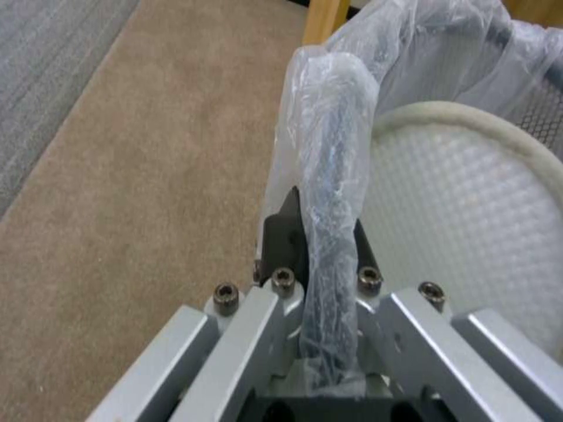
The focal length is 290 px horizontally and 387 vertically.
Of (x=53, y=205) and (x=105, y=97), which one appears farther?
(x=105, y=97)

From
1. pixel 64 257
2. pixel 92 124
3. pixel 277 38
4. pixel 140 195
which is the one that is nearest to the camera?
pixel 64 257

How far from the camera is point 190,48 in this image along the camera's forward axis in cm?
86.4

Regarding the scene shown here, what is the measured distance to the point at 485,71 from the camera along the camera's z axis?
159 mm

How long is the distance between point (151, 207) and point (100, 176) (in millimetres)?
112

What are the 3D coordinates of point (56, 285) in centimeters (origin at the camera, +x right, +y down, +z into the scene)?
(-34.3, 8.3, 43.3)

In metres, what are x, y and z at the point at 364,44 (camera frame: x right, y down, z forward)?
(0.039, -0.059, 0.135)

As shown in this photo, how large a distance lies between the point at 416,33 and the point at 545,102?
0.269ft

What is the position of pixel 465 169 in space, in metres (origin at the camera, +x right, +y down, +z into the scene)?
(0.113, -0.020, 0.174)

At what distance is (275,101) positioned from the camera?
2.692ft

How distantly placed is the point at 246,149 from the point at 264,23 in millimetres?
582

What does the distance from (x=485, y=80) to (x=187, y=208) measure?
501mm

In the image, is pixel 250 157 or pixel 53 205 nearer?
pixel 53 205

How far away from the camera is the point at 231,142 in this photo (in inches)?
27.15

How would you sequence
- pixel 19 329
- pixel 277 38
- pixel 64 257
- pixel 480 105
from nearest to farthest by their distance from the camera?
pixel 480 105
pixel 19 329
pixel 64 257
pixel 277 38

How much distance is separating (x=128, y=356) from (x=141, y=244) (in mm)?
146

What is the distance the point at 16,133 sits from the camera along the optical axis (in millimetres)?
552

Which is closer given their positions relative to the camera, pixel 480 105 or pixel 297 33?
pixel 480 105

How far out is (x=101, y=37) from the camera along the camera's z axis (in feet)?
2.550

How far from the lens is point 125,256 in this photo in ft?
1.579

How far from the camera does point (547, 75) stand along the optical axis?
15.2 cm

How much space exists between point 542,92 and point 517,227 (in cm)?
5.8

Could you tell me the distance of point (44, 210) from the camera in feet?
1.598
